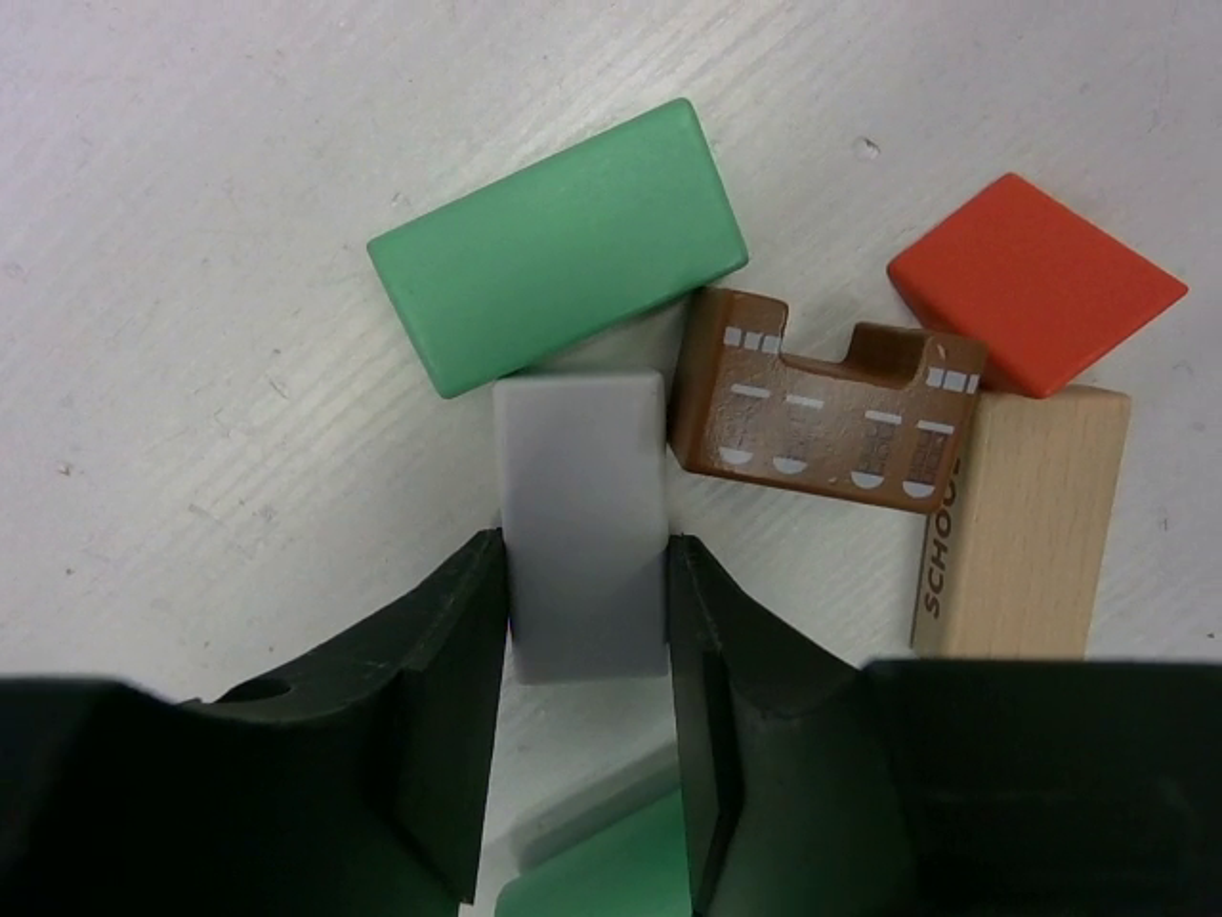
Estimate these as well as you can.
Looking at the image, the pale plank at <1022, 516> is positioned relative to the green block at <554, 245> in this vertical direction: down.
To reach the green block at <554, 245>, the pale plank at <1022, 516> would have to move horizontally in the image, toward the left.
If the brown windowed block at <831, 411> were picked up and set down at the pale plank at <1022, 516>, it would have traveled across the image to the right.
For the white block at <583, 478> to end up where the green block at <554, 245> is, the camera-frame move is 0.4 centimeters left, 4.0 centimeters up and 1.0 centimeters back.
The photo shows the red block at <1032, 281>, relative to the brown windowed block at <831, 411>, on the right.
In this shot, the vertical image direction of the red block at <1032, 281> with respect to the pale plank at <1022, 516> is up.
